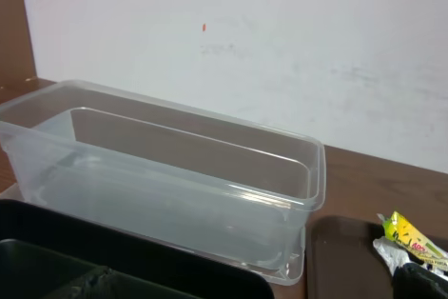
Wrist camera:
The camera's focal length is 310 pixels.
Operator: How far do I need to slide sideways to line up with the black tray at [22, 248]?
Robot: left: 22 cm
Operator: Distance the end effector must still advance to draw level with the black tray at [22, 248]?
Robot: 16 cm
